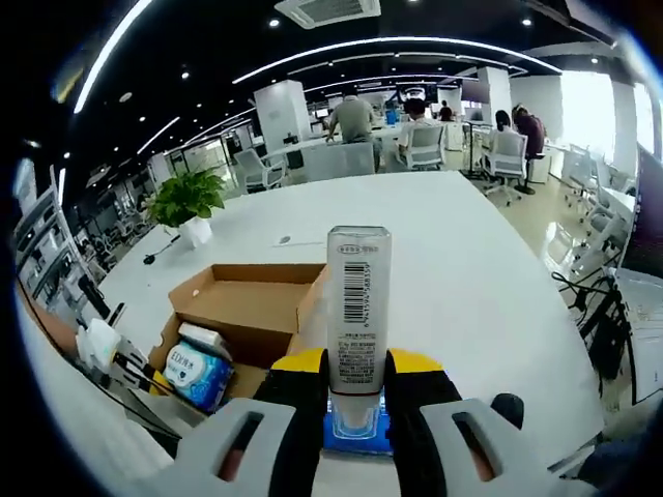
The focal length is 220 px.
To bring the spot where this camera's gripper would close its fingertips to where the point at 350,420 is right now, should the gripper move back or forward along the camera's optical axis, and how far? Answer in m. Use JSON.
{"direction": "back", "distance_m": 0.029}

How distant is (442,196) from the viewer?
2.435 ft

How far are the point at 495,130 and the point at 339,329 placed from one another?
110.17 inches

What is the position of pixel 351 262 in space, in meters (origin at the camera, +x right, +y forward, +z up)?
(0.001, 0.090, -0.004)

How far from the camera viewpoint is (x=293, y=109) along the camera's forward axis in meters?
4.24

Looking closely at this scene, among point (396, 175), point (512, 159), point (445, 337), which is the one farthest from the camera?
point (512, 159)

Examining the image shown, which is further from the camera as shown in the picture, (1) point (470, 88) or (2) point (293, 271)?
(1) point (470, 88)

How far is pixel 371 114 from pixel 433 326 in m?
2.65

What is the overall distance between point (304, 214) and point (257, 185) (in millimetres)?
2124

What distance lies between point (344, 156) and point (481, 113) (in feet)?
9.36

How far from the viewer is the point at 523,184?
2.37 meters

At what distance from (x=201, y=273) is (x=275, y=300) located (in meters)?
0.22

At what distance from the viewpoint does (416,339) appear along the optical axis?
12.81 inches

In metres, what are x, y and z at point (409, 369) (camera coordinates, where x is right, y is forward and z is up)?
(0.027, 0.083, -0.050)

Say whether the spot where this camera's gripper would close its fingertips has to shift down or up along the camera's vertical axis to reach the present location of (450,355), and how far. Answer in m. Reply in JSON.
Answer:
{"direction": "down", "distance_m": 0.102}

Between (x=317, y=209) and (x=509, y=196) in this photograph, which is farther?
(x=509, y=196)

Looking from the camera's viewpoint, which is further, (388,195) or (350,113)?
(350,113)

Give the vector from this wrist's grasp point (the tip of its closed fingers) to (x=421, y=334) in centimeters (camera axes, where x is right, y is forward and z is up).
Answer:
(10.8, 20.2, -7.9)

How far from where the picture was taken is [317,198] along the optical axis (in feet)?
3.10

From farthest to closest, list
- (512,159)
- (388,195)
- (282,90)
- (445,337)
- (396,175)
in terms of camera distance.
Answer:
1. (282,90)
2. (512,159)
3. (396,175)
4. (388,195)
5. (445,337)

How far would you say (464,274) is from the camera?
1.362 feet

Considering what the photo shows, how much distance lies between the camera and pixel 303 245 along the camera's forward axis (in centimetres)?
63.5

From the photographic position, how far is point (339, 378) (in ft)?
0.31

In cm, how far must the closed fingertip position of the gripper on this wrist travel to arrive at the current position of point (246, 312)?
27.9

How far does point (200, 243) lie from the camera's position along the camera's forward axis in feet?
2.50

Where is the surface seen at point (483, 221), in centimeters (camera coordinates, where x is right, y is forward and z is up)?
(40.3, 56.3, 9.7)

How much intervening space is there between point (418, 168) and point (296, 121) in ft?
11.95
